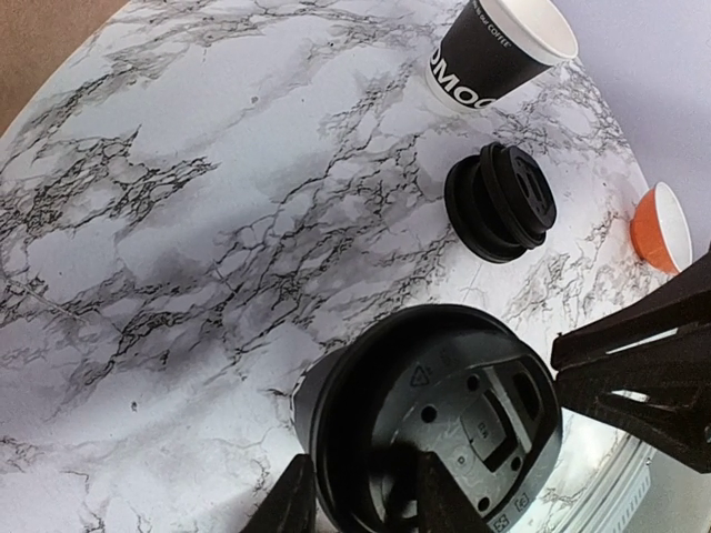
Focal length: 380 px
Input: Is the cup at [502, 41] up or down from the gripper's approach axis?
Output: Up
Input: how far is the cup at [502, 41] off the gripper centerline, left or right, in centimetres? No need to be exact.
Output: Right: 9 centimetres
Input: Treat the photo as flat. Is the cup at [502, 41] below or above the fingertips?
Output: Above
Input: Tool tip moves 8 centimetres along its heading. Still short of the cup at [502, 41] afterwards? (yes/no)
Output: Yes
